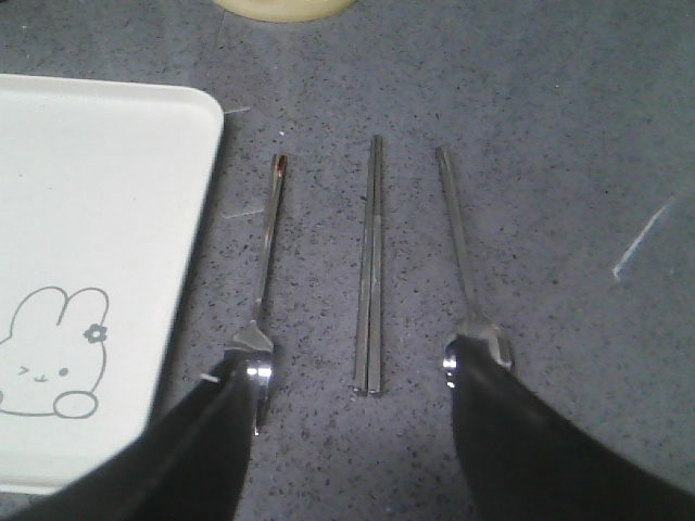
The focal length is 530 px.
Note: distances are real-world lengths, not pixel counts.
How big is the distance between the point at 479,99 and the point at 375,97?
79 millimetres

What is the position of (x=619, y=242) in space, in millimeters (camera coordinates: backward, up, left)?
(-332, 3, -170)

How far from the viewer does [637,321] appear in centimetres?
30.0

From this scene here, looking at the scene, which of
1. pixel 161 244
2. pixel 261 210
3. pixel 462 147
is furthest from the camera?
pixel 462 147

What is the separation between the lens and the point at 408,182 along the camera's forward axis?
0.35m

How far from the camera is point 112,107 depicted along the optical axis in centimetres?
37.7

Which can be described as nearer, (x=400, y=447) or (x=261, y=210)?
(x=400, y=447)

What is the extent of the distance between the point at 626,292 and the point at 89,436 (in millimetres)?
294

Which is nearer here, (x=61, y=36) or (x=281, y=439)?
(x=281, y=439)

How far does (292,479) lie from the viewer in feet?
0.81

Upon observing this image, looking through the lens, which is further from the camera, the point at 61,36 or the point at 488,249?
the point at 61,36

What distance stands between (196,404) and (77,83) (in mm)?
355

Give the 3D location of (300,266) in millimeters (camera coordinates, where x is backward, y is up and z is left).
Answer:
(-312, -11, 26)

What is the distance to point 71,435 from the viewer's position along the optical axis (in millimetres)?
250

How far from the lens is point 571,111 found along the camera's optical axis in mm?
402

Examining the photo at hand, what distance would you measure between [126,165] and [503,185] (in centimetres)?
24.7

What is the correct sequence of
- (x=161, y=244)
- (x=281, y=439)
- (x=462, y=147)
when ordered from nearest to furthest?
(x=281, y=439) → (x=161, y=244) → (x=462, y=147)

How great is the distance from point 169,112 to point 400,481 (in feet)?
0.92

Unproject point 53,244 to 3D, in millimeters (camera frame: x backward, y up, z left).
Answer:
(-310, 2, 167)

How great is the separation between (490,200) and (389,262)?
0.278 ft

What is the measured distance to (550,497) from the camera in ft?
0.22

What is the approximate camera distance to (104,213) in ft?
1.07

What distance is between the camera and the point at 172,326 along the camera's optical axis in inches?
10.75
